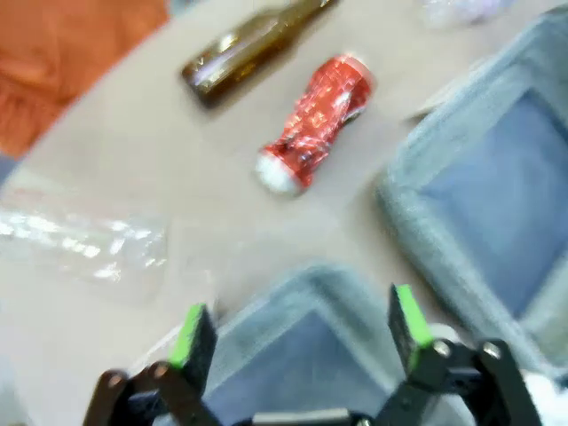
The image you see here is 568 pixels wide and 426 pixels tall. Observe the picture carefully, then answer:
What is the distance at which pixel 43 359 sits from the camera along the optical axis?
276 millimetres

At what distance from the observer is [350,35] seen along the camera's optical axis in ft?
1.049

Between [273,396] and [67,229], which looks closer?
[273,396]

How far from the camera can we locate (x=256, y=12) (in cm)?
33.5

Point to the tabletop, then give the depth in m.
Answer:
(160, 177), 0.306 m

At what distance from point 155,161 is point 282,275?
173mm

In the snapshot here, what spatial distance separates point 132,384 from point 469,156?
1.070ft

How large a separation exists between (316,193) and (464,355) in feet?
0.714

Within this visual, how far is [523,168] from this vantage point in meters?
0.276

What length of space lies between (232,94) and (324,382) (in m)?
0.296

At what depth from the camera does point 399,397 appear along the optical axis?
7.2 cm

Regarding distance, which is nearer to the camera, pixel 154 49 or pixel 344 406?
pixel 344 406

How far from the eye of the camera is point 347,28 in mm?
322

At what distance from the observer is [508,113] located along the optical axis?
0.286 m

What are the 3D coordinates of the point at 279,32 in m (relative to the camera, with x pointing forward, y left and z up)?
(0.291, 0.006, 0.189)

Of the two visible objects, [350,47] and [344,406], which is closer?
[344,406]

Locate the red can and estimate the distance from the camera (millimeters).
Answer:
(315, 121), 261 millimeters

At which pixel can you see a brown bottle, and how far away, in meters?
[254, 40], 0.285 meters

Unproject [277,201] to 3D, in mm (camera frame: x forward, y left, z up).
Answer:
(294, 7, 15)

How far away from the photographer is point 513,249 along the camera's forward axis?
0.263 meters
